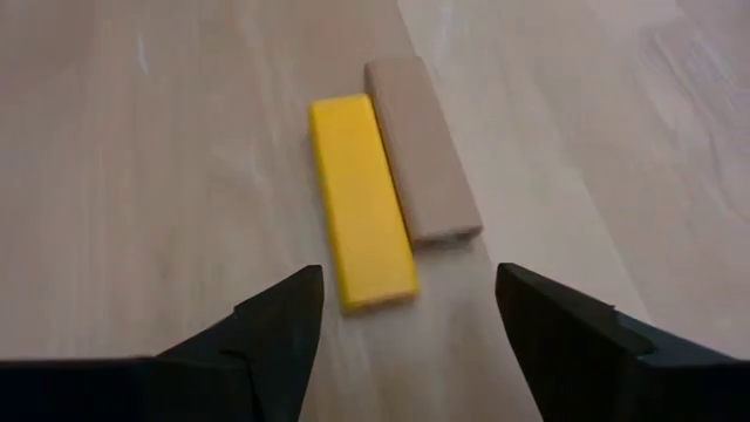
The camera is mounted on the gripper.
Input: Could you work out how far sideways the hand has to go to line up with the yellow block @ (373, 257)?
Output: left by 0.012 m
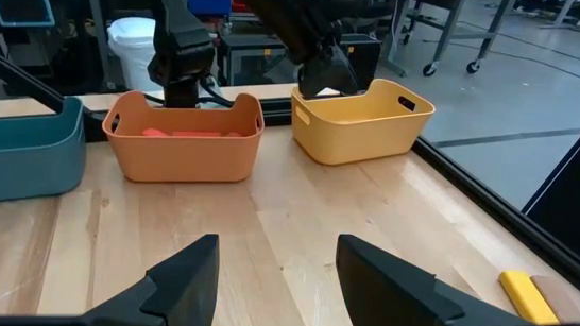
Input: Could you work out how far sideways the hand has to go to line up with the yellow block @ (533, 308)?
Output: right by 0.260 m
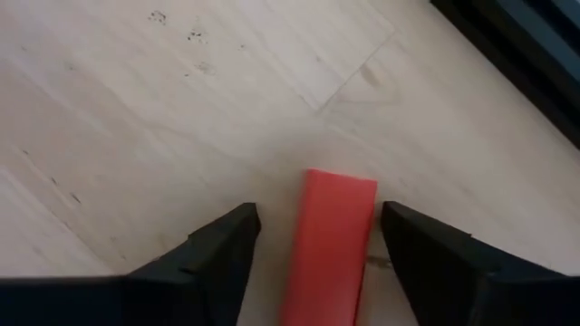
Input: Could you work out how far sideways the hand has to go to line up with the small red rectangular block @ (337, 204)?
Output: right by 0.004 m
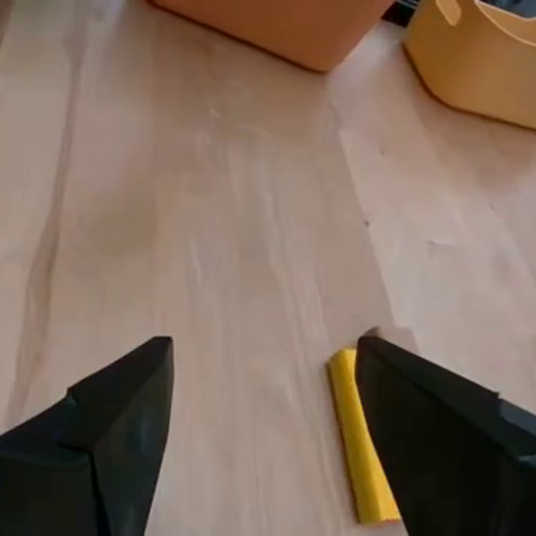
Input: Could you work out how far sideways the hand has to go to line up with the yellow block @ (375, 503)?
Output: right by 0.053 m
